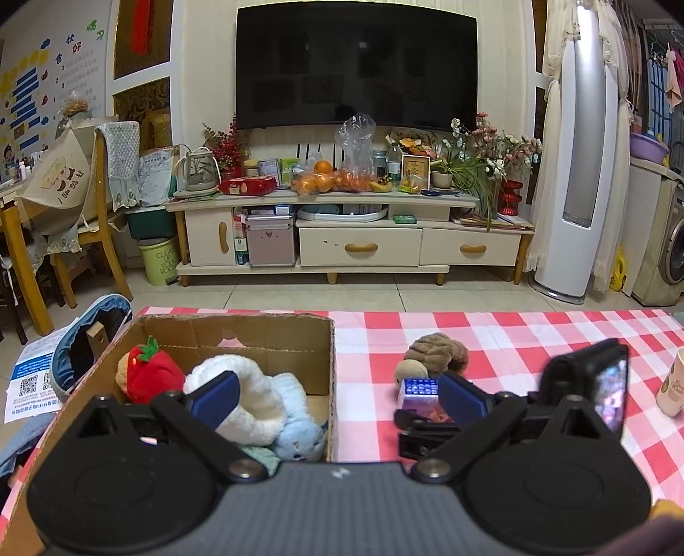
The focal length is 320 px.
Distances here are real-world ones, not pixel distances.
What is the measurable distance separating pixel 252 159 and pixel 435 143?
899mm

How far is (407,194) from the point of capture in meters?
1.28

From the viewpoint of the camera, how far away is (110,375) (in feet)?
0.74

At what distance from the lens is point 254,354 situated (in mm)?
303

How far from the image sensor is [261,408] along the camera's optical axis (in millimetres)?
216

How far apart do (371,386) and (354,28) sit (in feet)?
4.99

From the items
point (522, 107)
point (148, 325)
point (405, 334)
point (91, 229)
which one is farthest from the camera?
point (522, 107)

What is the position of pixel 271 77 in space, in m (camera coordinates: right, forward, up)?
(-0.316, 1.181, 1.026)

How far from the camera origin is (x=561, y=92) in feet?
3.06

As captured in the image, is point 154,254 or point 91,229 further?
point 154,254

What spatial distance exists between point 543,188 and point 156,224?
1.85 m

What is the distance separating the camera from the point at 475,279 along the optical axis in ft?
4.94

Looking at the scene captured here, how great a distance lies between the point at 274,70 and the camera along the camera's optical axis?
1164 mm

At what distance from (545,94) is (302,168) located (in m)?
1.29

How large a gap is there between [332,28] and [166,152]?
3.322 feet

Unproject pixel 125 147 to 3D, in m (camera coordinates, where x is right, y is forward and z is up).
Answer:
(-1.003, 1.110, 0.714)

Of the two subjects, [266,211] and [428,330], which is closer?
[428,330]

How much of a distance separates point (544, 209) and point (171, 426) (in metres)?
1.63

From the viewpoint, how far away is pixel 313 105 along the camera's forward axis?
125.9 cm

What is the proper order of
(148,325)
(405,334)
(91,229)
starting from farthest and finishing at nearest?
(91,229), (405,334), (148,325)

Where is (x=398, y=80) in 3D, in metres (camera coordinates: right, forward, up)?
(0.266, 1.193, 1.012)

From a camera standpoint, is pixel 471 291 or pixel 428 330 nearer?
pixel 428 330

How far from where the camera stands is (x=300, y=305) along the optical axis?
1290 mm
